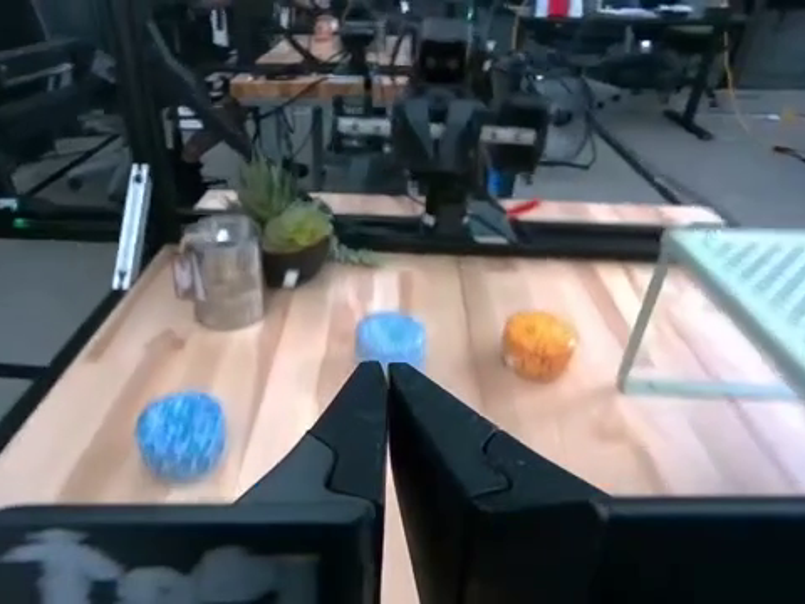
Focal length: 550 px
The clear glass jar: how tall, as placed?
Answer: It stands 8.9 cm high.
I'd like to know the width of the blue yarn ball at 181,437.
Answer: Just about 5.9 cm.
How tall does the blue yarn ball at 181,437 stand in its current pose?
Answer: It's 4.1 cm tall.
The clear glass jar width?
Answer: Looks like 6.4 cm.
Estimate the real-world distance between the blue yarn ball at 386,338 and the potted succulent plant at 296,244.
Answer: Around 16.7 cm, point to point.
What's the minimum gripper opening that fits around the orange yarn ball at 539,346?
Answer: Around 6.0 cm, I'd say.
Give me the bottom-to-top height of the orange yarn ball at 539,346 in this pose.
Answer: Its top is 4.1 cm up.
